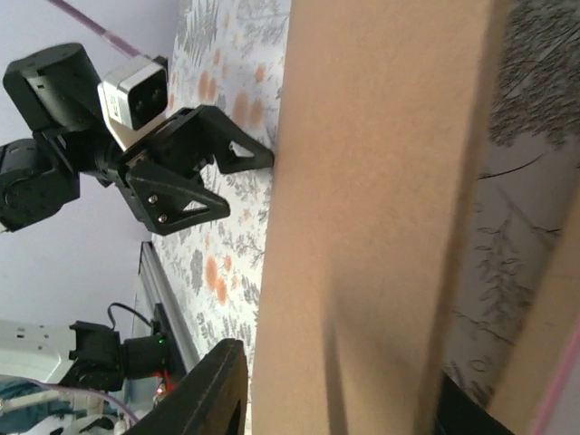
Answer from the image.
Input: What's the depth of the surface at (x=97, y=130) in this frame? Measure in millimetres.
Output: I'd say 352 millimetres.
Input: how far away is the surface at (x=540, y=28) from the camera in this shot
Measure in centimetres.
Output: Close to 15.2 centimetres.
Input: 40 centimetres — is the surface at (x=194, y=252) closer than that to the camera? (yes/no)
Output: no
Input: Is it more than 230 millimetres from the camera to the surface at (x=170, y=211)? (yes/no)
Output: yes
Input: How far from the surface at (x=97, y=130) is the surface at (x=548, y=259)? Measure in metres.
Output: That's roughly 0.354 metres.
